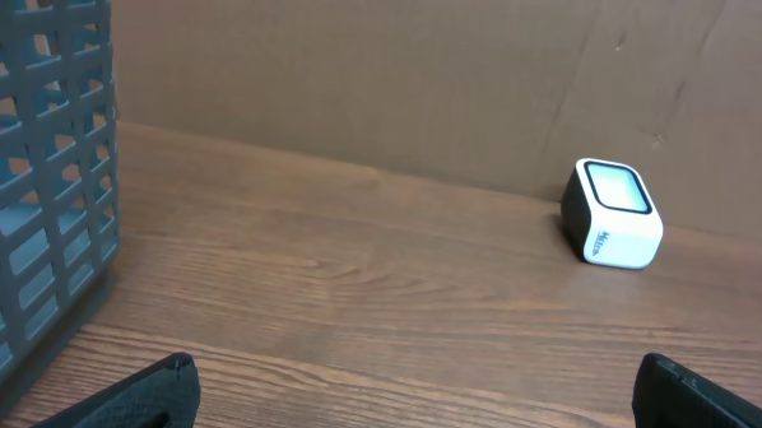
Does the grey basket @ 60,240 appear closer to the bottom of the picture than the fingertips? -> no
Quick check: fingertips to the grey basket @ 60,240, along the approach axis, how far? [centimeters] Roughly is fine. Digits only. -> 14
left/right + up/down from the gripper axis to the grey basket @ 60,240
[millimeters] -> left 198 / down 35
